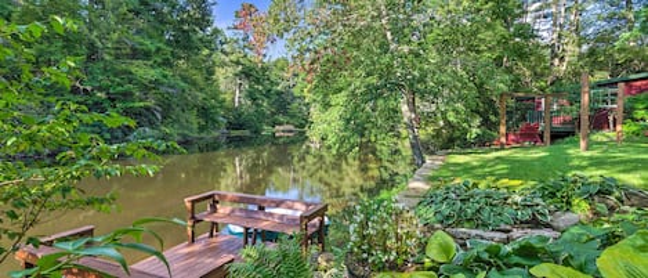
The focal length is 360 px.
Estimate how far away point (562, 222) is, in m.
3.544
